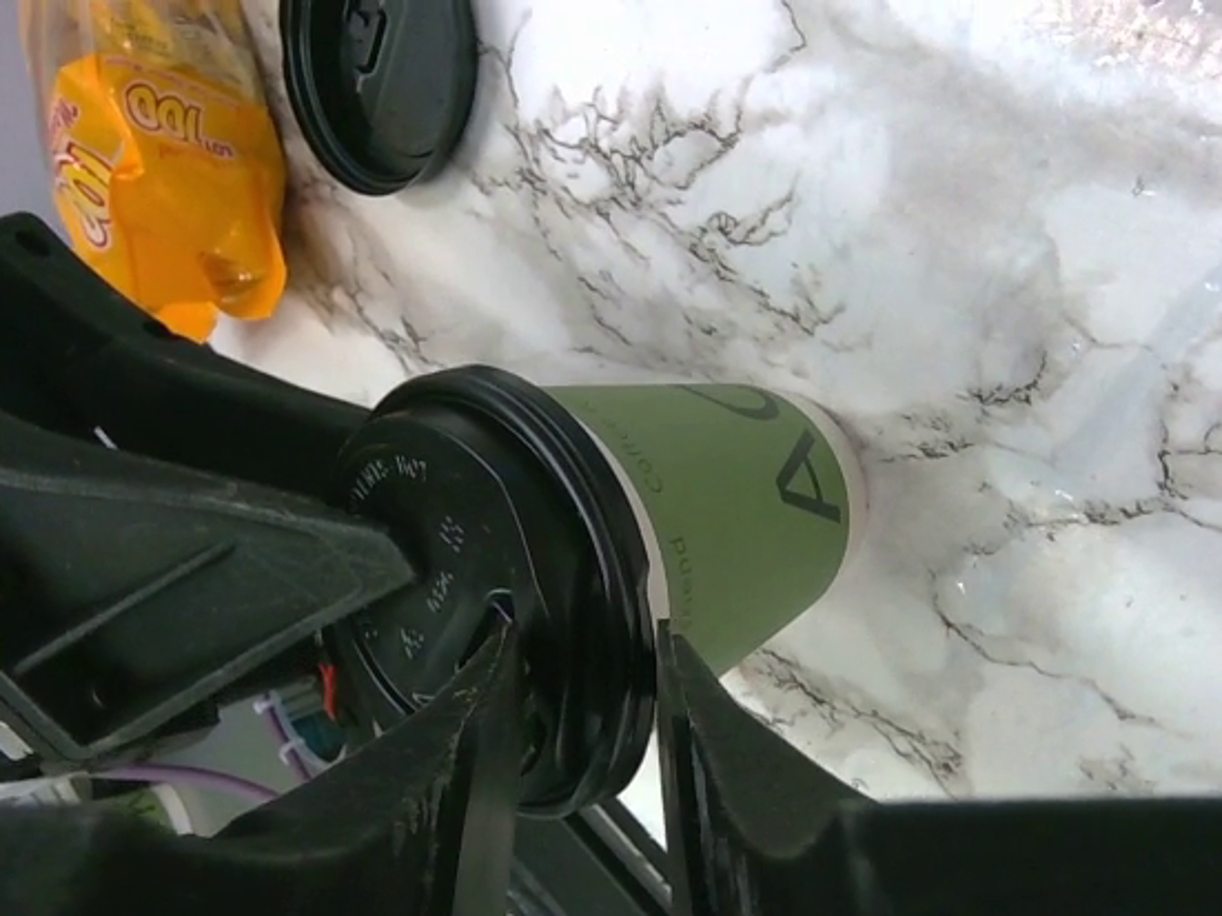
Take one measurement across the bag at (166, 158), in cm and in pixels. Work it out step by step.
True size ≈ 9.5 cm
Opposite edges: (54, 181), (276, 137)
Apparent size = √((276 - 54)² + (181 - 137)²) = 226 px
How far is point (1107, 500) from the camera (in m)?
0.19
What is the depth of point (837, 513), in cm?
21.5
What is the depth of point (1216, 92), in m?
0.16
